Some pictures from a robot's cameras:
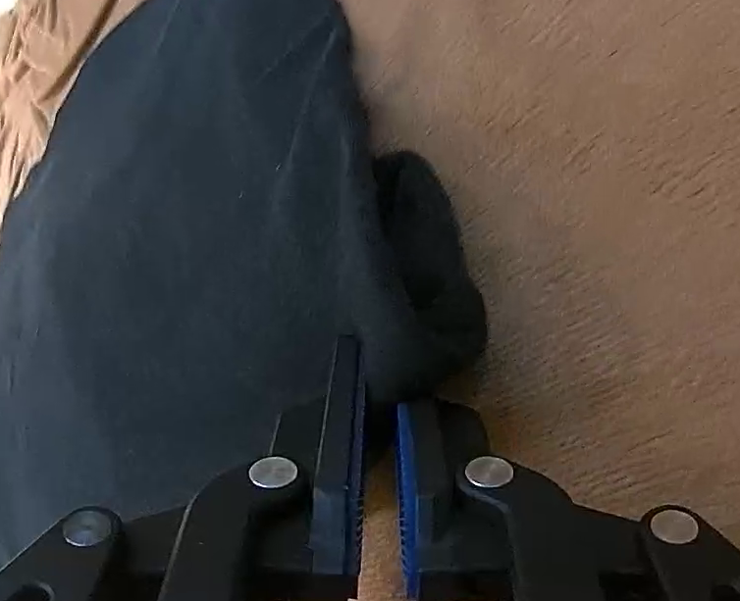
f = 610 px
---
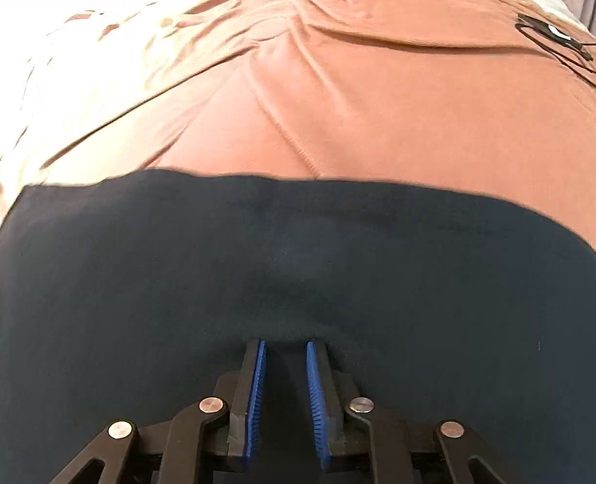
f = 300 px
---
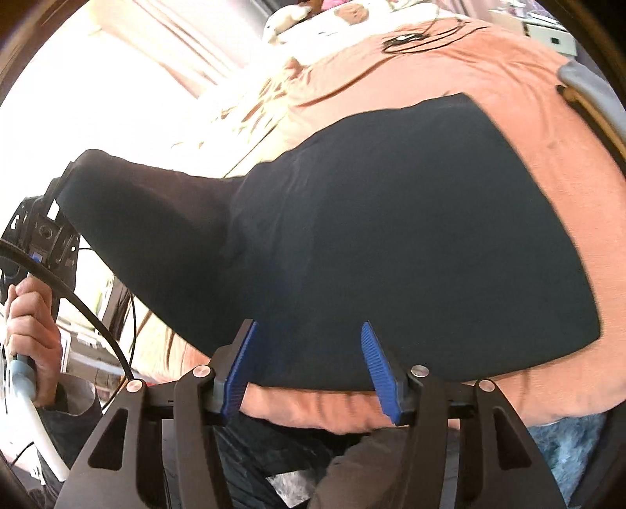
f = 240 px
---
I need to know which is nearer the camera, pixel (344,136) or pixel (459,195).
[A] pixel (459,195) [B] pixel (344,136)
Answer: A
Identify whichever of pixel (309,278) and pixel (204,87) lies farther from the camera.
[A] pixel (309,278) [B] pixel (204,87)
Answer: B
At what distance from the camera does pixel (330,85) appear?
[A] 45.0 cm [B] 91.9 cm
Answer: A
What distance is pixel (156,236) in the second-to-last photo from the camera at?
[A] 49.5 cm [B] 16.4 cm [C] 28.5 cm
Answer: B
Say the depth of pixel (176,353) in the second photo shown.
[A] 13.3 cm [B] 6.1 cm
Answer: A
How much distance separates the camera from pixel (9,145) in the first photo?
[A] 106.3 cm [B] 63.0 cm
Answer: B
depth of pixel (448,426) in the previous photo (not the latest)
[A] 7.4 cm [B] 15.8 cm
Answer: A
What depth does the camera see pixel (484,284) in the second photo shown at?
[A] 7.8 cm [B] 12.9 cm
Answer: B
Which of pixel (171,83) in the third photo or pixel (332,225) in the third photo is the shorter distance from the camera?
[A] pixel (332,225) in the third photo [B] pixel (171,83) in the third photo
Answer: A
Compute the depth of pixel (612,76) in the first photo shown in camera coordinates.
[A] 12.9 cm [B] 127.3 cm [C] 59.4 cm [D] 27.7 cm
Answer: A
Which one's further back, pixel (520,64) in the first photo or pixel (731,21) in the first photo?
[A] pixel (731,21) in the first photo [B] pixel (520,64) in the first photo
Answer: B
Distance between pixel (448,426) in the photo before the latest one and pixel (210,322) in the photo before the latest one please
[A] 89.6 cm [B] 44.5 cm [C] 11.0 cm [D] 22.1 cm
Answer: C
